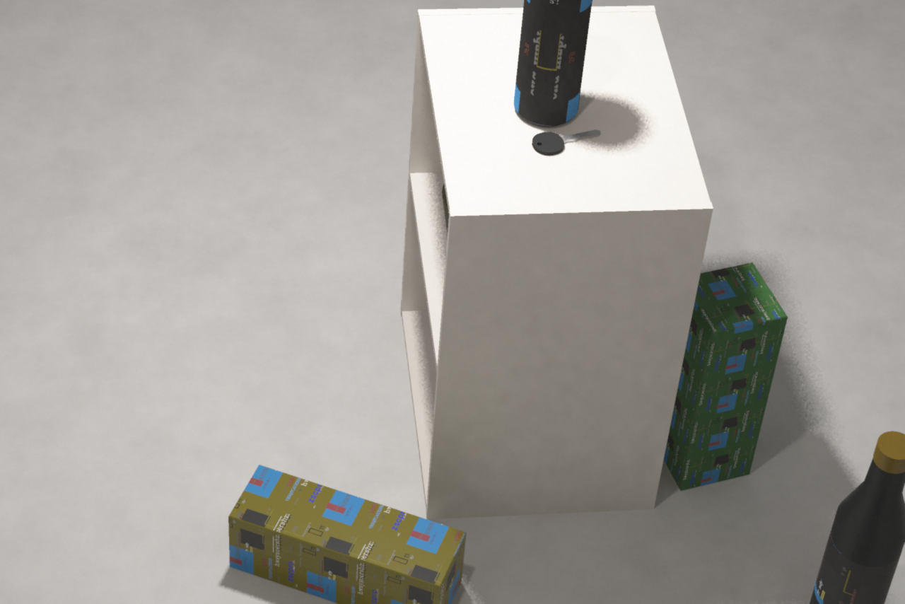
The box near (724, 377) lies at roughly 1.80m from the camera.
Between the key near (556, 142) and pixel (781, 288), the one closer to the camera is the key near (556, 142).
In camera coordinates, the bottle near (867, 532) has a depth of 1.68m.
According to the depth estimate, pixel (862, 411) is 1.98m from the camera.
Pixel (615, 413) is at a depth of 1.78m.
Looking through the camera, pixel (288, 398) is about 1.95m away.
